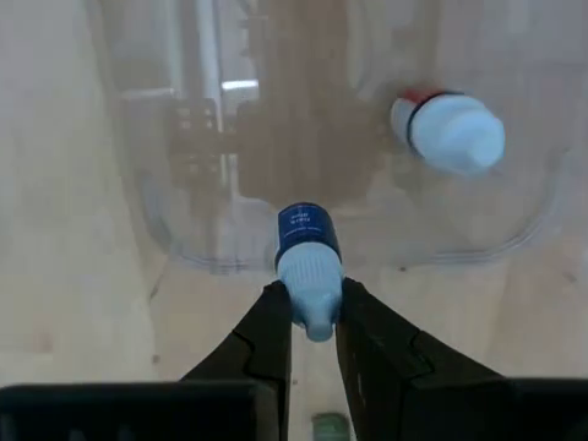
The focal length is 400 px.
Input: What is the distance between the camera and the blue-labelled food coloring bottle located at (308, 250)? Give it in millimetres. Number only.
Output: 105
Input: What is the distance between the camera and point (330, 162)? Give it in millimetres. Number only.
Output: 129
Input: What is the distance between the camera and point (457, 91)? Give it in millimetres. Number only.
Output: 120
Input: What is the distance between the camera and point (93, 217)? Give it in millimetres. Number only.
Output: 139
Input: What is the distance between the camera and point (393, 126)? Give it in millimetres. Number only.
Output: 122
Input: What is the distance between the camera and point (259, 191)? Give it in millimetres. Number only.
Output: 133
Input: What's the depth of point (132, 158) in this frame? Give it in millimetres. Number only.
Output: 129
